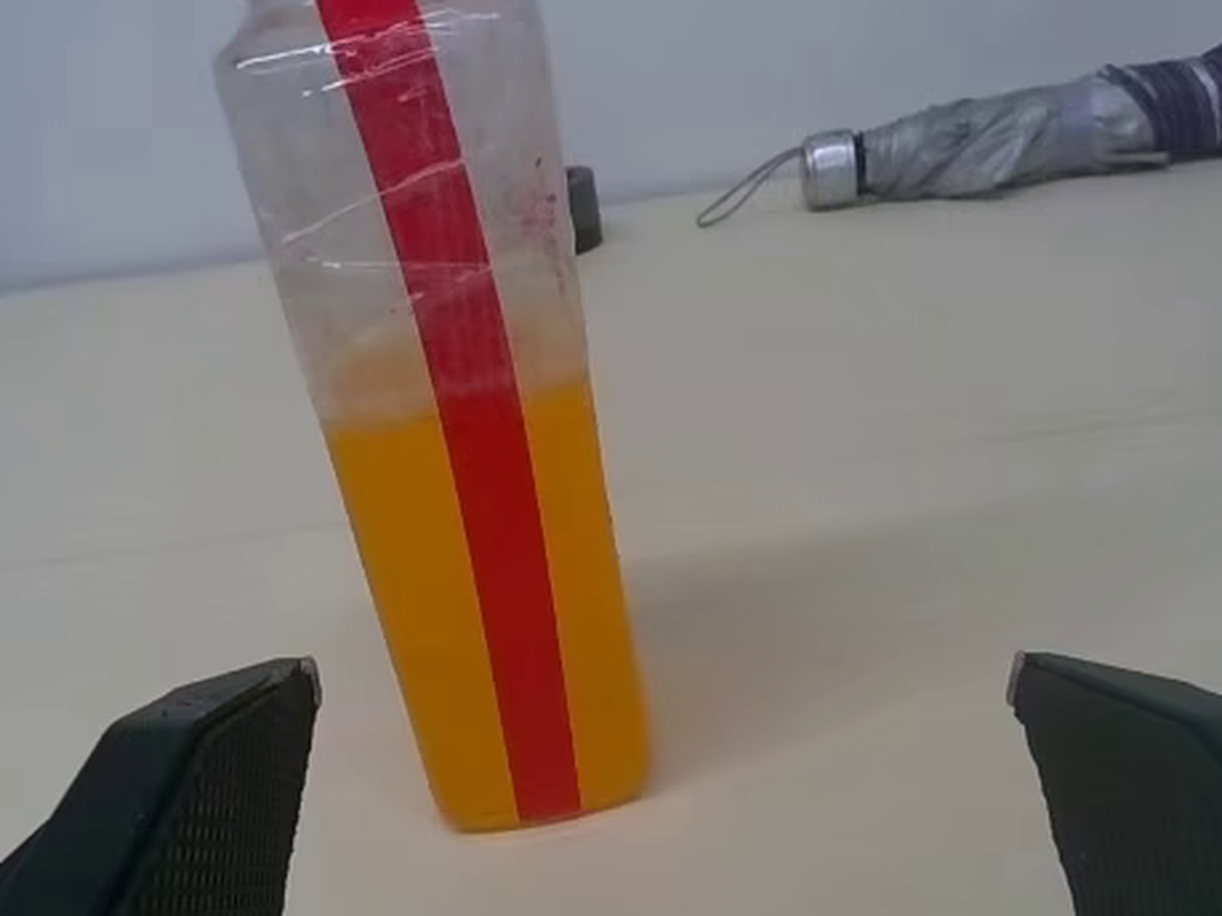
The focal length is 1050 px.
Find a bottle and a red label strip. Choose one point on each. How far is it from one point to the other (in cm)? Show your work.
Bottle: at (384, 89), depth: about 13.9 cm
Red label strip: at (374, 17), depth: about 13.8 cm
Gap across the image: about 0.9 cm
Depth gap = 13.9 - 13.8 = 0.1 cm
Straight-line distance = sqrt(gap across the image^2 + depth gap^2) = sqrt(0.9^2 + 0.1^2) = 0.9 cm
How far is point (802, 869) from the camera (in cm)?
17.0
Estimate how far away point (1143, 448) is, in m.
0.273
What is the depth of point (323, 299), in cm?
15.2
